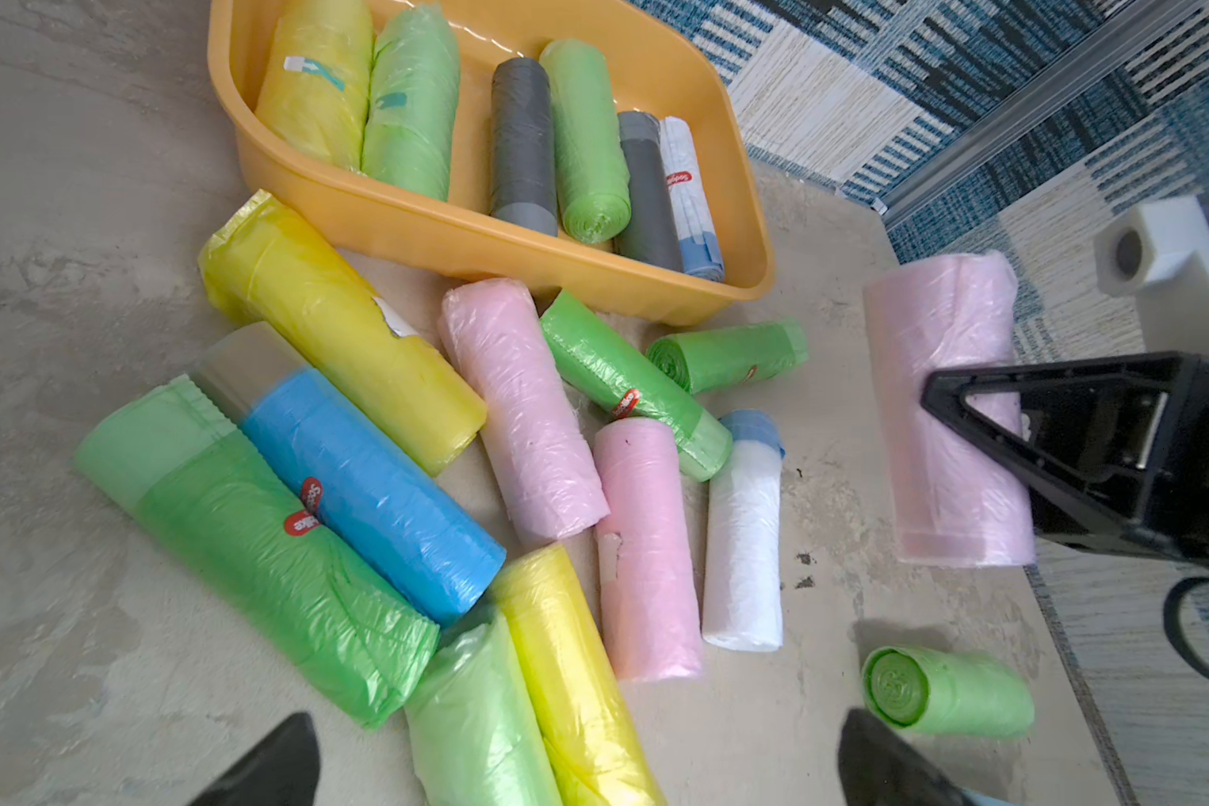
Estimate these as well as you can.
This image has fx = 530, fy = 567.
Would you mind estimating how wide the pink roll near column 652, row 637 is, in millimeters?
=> 48 millimeters
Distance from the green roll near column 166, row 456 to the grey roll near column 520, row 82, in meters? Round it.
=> 0.30 meters
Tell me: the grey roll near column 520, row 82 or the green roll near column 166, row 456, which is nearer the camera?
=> The green roll
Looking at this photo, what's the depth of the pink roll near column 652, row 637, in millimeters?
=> 263 millimeters
